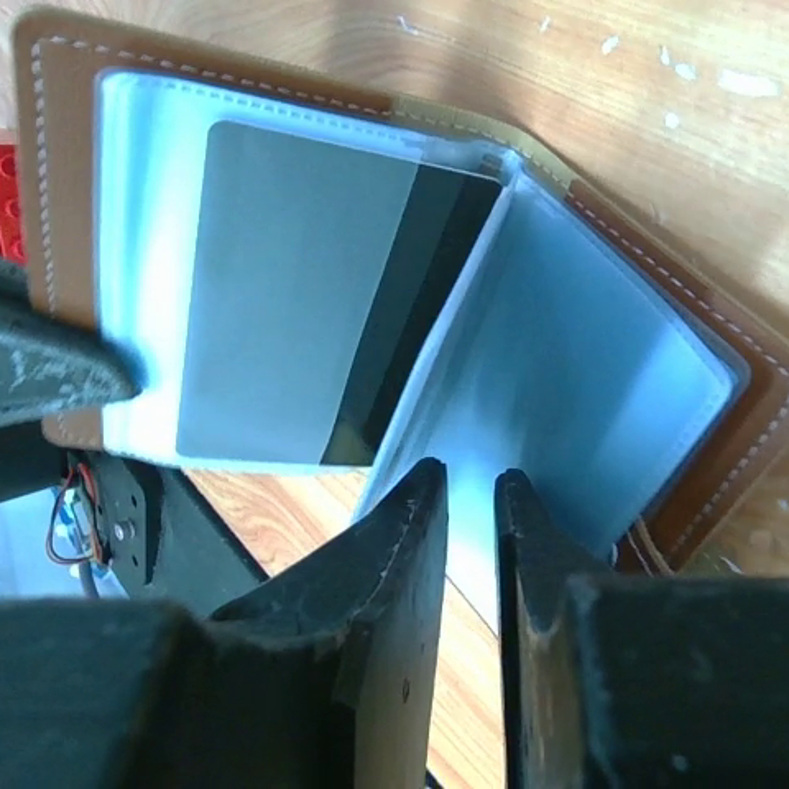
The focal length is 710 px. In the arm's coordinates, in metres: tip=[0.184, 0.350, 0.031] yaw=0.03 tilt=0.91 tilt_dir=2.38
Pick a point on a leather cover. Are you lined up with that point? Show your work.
Leather cover: at (71, 45)
Going straight down, the gripper lands at: (476, 472)
Offset right in the image ≈ -0.027 m
Offset up in the image ≈ 0.080 m
Image right, in the arm's axes = (cos(yaw), sin(yaw)) = (cos(0.03), sin(0.03)) = (1.000, 0.030)
Image up, in the arm's axes = (-sin(yaw), cos(yaw)) = (-0.030, 1.000)
Move = offset right × image right + offset up × image up = -0.027 × (1.000, 0.030) + 0.080 × (-0.030, 1.000) = (-0.029, 0.079) m
New position = tip + move = (0.184, 0.350) + (-0.029, 0.079) = (0.155, 0.429) m
Distance to move = √((-0.029)² + 0.079²) = 0.084 m
Lined up (within 0.02 m)? 0.084 ≥ 0.02, so no
